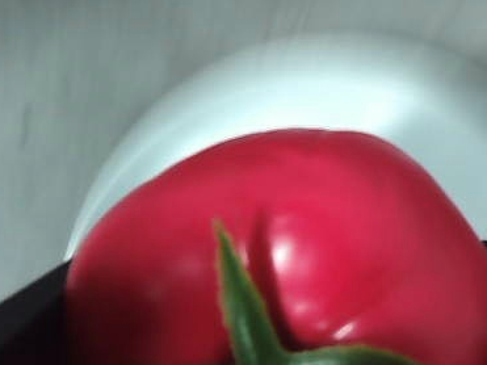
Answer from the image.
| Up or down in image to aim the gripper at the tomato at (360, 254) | Up. |
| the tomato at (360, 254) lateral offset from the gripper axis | Right 1.0 centimeters. |
